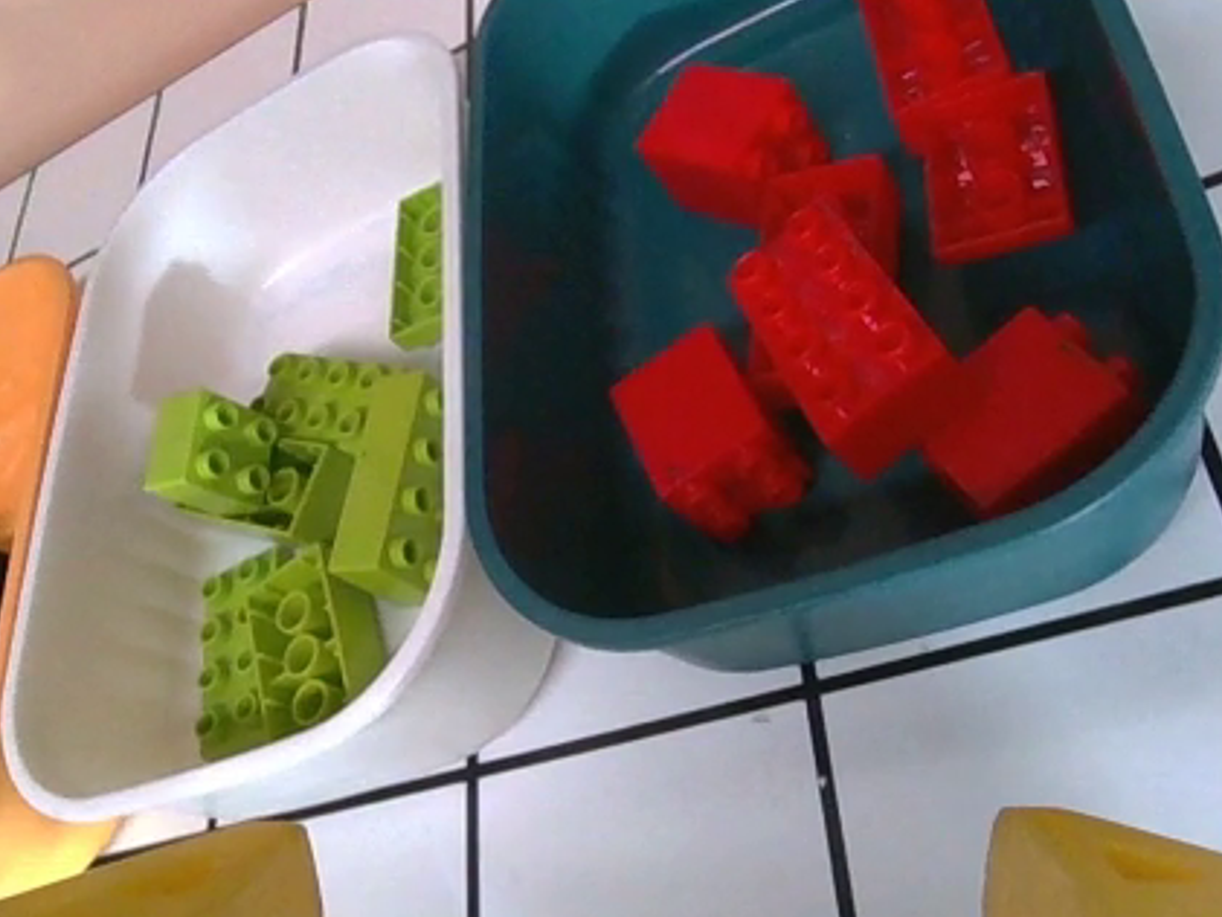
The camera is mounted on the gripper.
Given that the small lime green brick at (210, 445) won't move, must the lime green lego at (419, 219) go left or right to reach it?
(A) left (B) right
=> (A) left
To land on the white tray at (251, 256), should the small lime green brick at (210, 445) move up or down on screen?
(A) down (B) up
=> (B) up
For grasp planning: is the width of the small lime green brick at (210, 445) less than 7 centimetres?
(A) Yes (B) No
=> (A) Yes
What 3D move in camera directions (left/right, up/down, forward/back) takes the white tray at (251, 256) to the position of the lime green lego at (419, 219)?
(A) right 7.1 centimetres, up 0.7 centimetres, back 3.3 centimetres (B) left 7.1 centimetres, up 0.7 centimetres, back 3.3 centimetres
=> (A) right 7.1 centimetres, up 0.7 centimetres, back 3.3 centimetres
